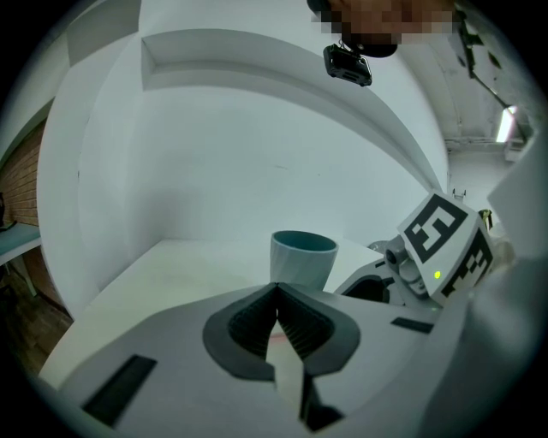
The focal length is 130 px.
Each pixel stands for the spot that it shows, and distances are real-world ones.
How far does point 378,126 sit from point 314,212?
2.307 ft

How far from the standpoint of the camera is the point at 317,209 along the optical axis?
0.54 m

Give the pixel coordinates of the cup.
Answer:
(303,260)

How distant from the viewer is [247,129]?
0.39 metres

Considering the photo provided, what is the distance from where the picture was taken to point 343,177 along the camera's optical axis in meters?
0.55

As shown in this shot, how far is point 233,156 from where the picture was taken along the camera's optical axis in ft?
1.30

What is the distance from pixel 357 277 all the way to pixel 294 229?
38.7 centimetres

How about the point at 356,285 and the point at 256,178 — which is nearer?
the point at 356,285

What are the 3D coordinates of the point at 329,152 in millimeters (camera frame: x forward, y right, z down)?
(501, 238, -292)

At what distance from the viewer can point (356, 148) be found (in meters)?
0.54

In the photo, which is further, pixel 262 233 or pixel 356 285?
pixel 262 233

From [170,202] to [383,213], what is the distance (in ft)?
3.74

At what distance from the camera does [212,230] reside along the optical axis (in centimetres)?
43.1

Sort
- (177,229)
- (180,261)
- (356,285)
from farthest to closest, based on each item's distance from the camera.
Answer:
(177,229)
(180,261)
(356,285)

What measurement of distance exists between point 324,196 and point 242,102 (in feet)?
1.62

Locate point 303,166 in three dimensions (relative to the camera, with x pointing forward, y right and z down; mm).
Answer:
(480, 114, -210)

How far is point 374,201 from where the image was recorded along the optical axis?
0.67 m

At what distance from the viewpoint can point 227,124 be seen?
0.36 meters
